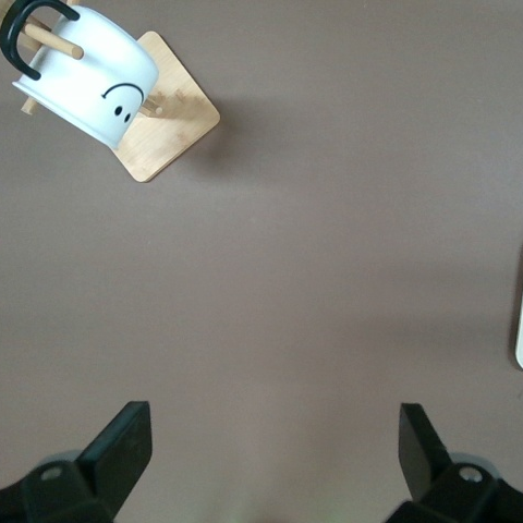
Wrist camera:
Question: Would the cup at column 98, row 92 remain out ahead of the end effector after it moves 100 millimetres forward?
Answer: Yes.

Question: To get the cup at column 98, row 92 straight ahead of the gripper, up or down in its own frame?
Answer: up

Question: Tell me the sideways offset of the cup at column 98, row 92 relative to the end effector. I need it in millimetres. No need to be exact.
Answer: 158 left

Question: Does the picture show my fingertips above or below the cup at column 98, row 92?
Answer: Below.

